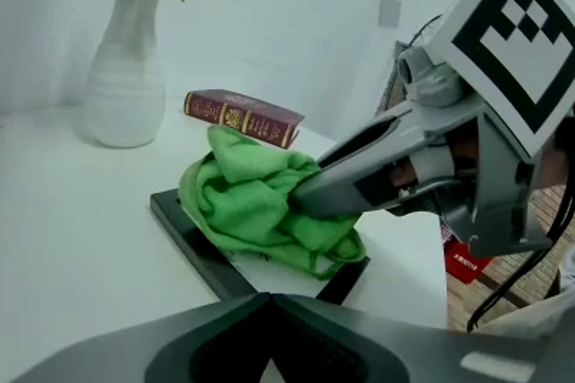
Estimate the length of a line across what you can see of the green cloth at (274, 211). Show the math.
Physical size ≈ 7.6 cm
Opposite edges: (260, 252), (295, 152)
Size in the image = √((295 - 260)² + (252 - 152)²) = 106 px
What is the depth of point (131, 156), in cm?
22.7
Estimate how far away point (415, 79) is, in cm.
10.7
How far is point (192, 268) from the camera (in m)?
0.135
